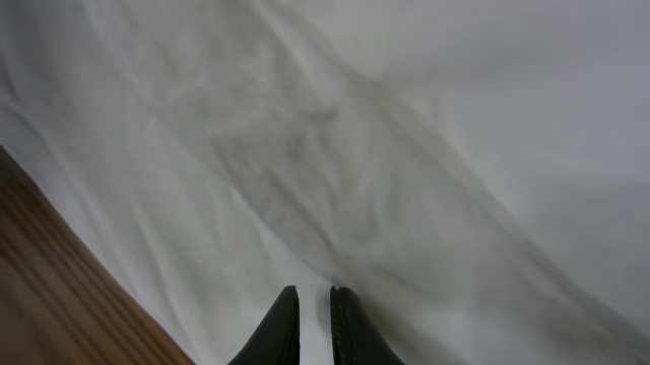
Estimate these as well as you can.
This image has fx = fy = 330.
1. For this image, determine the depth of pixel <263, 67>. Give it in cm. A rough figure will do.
About 11 cm.
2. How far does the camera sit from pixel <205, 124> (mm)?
About 119 mm.
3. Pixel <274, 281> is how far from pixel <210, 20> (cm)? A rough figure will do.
About 9 cm.
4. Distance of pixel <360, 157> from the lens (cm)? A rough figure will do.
About 10 cm.
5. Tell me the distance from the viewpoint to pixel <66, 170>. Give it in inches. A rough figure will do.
About 6 in.
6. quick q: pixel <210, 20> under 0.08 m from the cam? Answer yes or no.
No.
